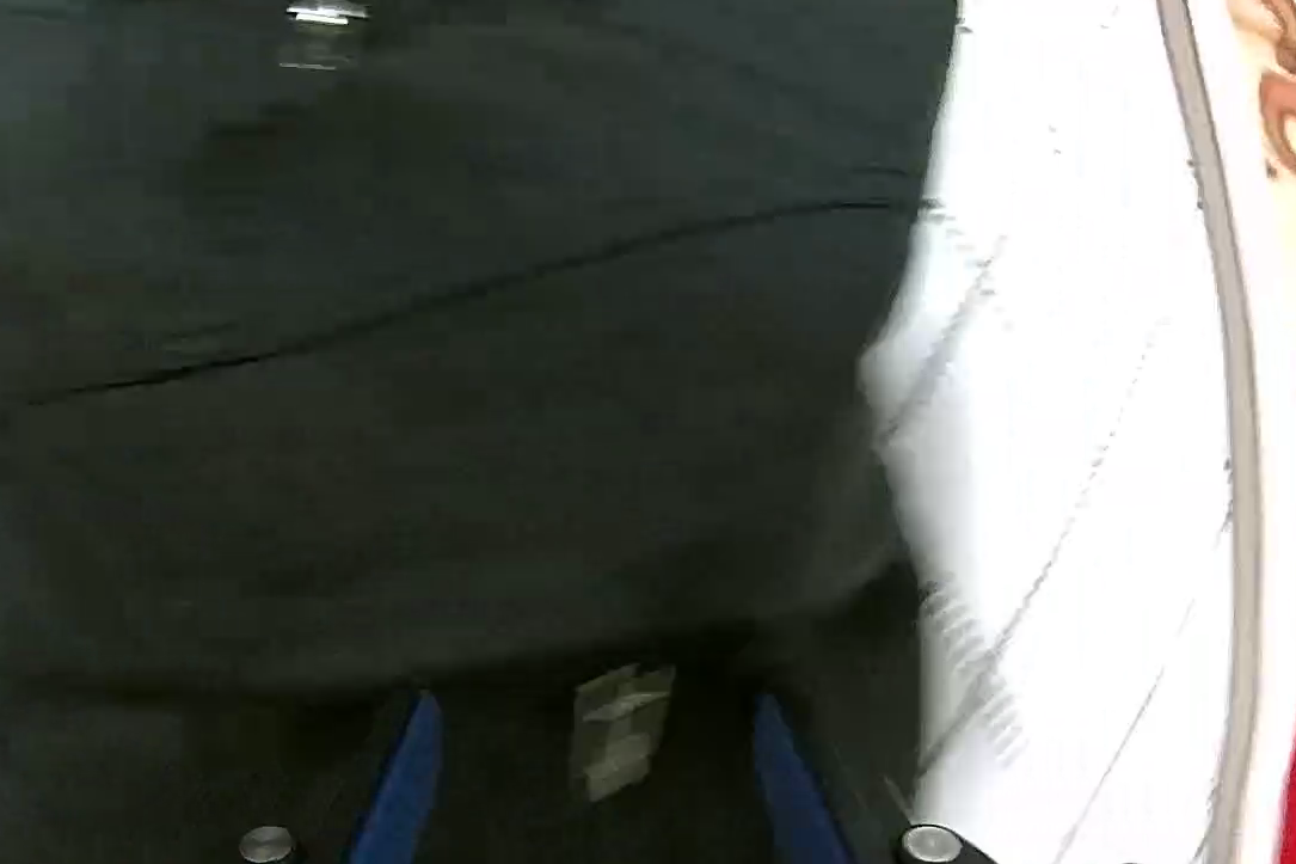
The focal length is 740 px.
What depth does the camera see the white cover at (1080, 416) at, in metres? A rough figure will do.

0.15

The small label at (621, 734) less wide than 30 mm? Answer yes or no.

yes

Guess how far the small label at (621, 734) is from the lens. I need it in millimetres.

119

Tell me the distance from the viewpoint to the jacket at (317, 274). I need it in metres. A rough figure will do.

0.12

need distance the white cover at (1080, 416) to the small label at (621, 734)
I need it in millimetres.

129

